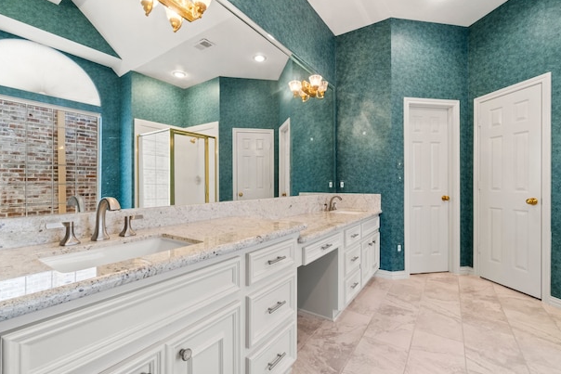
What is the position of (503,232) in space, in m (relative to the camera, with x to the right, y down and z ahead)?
(2.43, 0.49, 2.90)

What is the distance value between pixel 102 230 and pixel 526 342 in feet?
8.91

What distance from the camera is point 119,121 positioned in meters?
1.33

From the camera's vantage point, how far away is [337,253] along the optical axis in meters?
2.09

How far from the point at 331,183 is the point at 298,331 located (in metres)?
1.80

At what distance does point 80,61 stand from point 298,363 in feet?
6.47

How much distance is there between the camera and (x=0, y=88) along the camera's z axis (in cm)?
101

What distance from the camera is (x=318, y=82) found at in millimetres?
2847

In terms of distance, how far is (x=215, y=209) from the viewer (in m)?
1.80

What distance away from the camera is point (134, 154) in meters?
1.37

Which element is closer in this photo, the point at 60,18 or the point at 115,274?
the point at 115,274

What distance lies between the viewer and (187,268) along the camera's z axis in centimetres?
93

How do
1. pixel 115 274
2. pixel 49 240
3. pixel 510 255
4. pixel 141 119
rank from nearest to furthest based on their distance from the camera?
pixel 115 274 < pixel 49 240 < pixel 141 119 < pixel 510 255

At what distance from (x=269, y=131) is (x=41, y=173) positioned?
1502 mm

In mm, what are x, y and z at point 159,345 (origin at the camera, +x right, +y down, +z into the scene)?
(-373, 489, 842)

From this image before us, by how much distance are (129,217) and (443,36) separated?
3.85 meters

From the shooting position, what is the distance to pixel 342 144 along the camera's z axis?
3432mm

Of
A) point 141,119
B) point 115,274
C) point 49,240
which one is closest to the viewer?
point 115,274

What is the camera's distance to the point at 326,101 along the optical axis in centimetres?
326

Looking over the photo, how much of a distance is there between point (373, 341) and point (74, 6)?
8.26ft

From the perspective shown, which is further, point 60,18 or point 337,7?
point 337,7

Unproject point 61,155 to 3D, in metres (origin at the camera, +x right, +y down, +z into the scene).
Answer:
(-0.90, -0.13, 1.13)

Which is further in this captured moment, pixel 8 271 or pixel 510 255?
pixel 510 255
